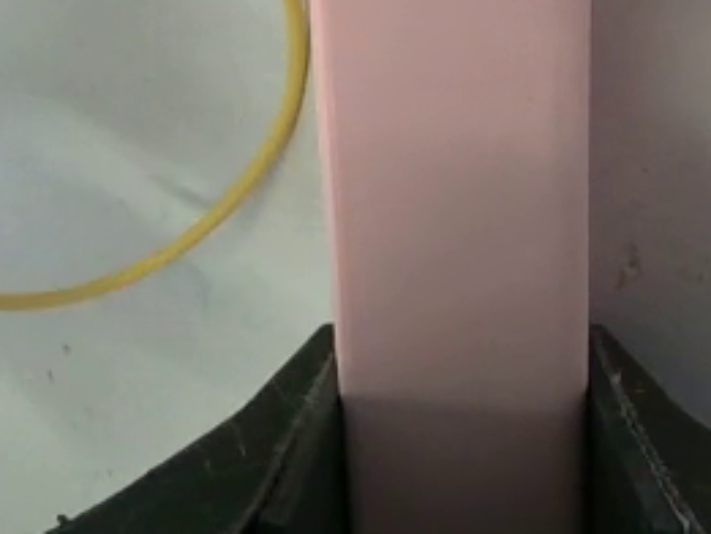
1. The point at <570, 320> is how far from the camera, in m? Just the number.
0.107
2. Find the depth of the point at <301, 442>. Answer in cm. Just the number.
10.2
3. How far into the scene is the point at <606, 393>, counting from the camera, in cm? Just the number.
11.3
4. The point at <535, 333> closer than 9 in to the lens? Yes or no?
yes
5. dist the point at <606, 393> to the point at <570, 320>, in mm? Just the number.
11
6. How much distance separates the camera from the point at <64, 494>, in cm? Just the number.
29.1
